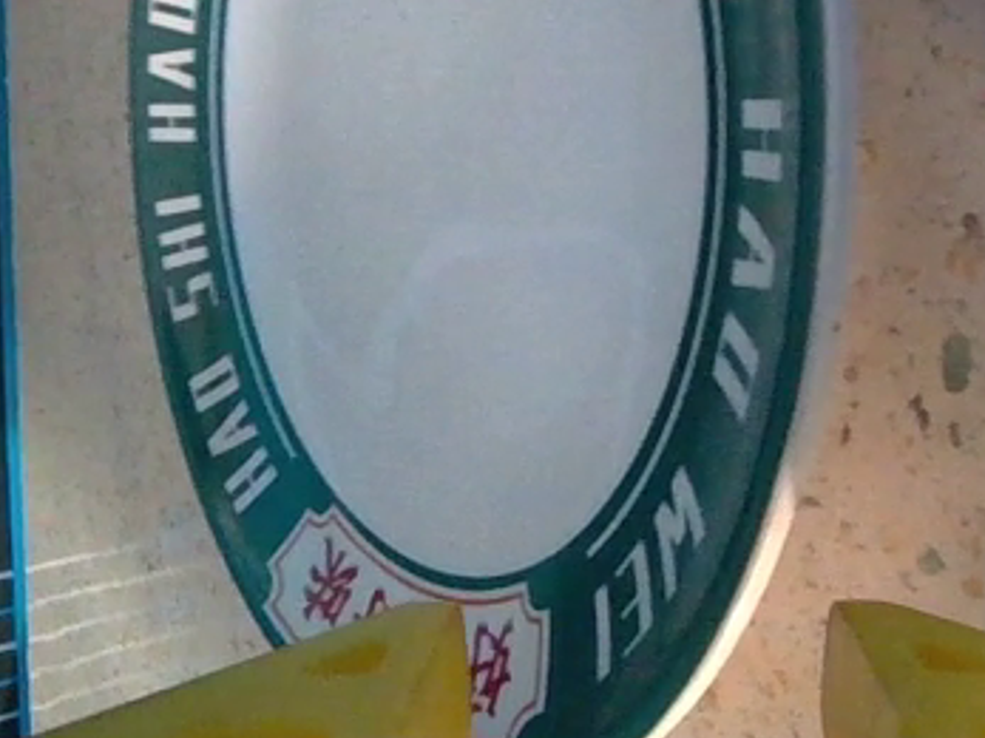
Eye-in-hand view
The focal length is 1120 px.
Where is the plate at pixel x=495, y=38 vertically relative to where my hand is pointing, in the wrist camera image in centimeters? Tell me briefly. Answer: Approximately 3.2 cm up.
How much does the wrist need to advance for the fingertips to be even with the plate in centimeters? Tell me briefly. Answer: 7.7 cm.
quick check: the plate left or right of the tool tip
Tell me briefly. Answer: Left!
